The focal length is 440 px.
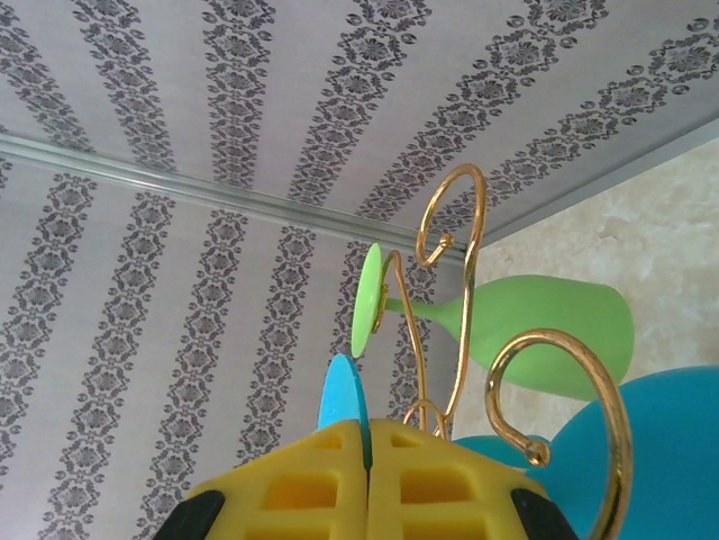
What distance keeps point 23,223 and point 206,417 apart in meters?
0.455

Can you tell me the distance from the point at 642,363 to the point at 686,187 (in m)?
0.188

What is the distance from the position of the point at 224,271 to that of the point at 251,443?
1.030 ft

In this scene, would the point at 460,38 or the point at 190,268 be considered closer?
the point at 460,38

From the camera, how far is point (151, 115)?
630mm

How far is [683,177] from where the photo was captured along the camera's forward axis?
17.96 inches

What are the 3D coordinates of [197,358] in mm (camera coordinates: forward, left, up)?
(783, 289, -148)

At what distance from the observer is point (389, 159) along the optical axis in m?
0.656

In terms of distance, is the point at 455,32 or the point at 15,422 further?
the point at 15,422

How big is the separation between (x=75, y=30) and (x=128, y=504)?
0.685m

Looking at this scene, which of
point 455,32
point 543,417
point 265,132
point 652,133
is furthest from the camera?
point 265,132

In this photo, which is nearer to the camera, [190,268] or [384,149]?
[384,149]

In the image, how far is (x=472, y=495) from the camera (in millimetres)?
64

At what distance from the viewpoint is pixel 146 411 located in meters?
0.744

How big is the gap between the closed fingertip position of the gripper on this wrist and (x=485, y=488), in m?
0.035

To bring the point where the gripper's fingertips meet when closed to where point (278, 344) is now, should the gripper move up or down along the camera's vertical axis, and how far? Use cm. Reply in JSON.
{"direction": "down", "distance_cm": 9.5}

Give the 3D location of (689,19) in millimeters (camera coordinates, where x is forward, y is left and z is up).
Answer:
(361, -271, 210)

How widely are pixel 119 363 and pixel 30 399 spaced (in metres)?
0.136

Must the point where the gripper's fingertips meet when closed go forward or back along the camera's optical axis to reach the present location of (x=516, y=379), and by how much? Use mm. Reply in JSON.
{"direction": "forward", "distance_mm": 193}

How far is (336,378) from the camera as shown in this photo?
0.403ft

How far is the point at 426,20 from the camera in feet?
1.319

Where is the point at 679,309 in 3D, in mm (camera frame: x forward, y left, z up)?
(433, -316, -35)

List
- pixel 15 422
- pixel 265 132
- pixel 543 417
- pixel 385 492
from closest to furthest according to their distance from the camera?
pixel 385 492 < pixel 543 417 < pixel 265 132 < pixel 15 422

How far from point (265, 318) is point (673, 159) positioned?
66.0 cm

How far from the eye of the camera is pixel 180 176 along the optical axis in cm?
80.7

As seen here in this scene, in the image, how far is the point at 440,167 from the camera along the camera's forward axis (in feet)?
2.149

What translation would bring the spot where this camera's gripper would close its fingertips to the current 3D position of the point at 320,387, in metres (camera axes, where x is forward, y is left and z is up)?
(0.741, 0.074, -0.177)
